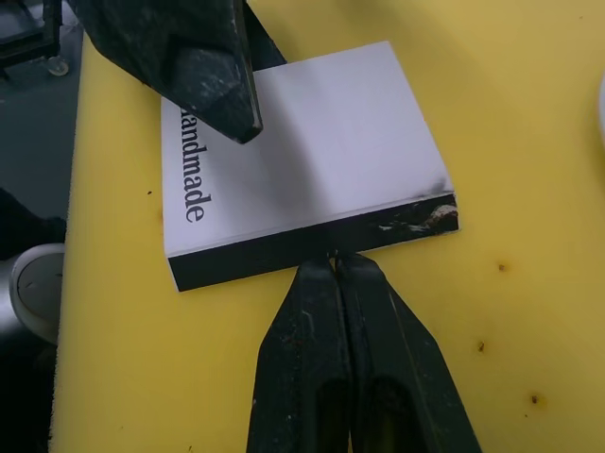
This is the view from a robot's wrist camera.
Of the point at (475, 315) and the point at (479, 52), the one in front from the camera's view is the point at (475, 315).
Relative to the camera, the point at (199, 225) sits at a depth of 0.11 metres.
The z-distance from the camera to the matchbox at (302, 189) is 0.11 metres.
Between the point at (308, 157) and the point at (536, 405), the one lying at greater depth is the point at (308, 157).
The point at (216, 35) has a depth from the camera of 0.07 metres.
